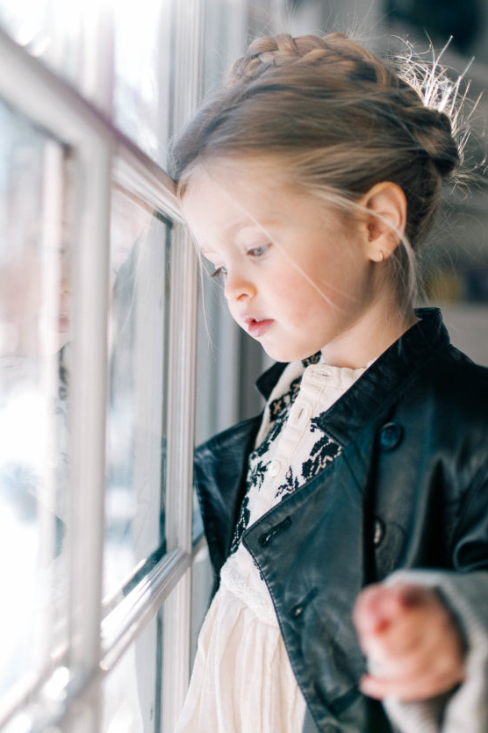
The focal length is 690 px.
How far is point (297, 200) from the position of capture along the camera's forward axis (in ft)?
2.12

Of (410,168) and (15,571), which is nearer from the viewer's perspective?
(15,571)

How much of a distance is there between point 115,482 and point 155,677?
30 centimetres

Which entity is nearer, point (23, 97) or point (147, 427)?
point (23, 97)

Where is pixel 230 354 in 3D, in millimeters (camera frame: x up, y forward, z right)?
(25, 1368, -27)

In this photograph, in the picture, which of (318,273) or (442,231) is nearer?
(318,273)

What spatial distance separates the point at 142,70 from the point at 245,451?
0.45m

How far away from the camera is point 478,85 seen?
96.2 inches

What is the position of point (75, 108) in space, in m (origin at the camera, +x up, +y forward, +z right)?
(0.18, 0.47, -0.11)

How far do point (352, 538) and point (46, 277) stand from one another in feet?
1.13

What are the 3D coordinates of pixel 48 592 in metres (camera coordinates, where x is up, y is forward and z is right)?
(-0.17, 0.51, -0.14)

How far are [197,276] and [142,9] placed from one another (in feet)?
1.06

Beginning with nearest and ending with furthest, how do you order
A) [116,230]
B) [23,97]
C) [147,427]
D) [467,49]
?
[23,97], [116,230], [147,427], [467,49]

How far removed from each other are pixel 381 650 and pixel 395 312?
400 mm

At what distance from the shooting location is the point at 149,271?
0.80m

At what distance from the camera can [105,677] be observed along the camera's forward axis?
1.79ft

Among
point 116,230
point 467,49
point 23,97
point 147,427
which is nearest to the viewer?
point 23,97

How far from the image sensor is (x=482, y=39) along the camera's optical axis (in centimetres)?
258

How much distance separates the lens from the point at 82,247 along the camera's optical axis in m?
0.51

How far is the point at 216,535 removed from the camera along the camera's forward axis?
0.85 m

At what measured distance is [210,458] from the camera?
867 mm

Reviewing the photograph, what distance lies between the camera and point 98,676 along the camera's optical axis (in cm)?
52

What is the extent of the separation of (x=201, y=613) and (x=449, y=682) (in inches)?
26.9
